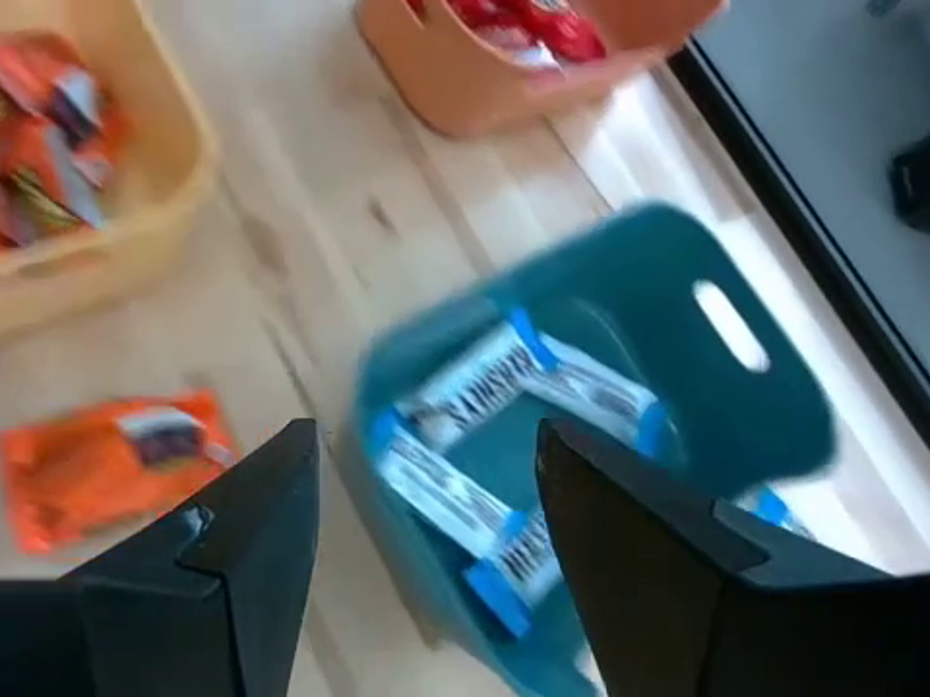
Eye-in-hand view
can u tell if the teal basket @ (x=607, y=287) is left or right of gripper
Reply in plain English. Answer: From the hand's current position, the teal basket @ (x=607, y=287) is to the right.
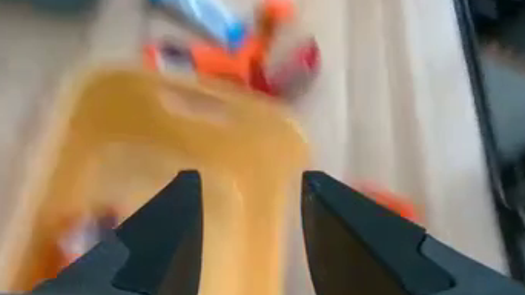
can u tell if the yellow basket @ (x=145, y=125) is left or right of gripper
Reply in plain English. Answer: From the hand's current position, the yellow basket @ (x=145, y=125) is to the left.
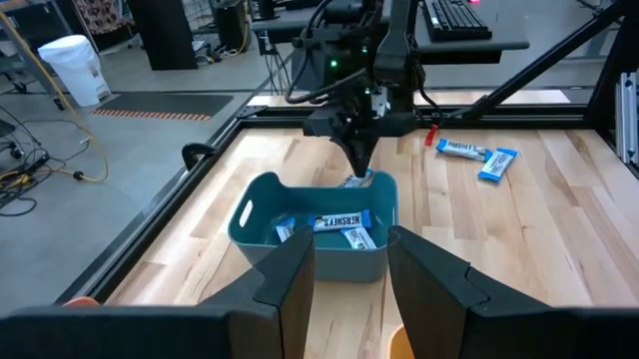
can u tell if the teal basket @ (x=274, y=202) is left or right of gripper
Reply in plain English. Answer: From the hand's current position, the teal basket @ (x=274, y=202) is to the left.
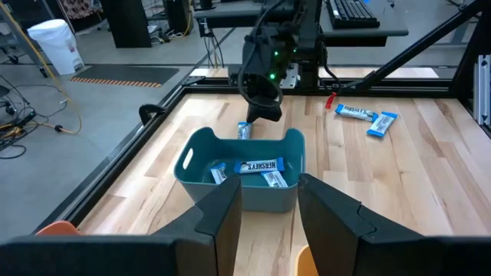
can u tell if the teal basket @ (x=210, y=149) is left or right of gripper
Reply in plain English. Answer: From the hand's current position, the teal basket @ (x=210, y=149) is to the left.
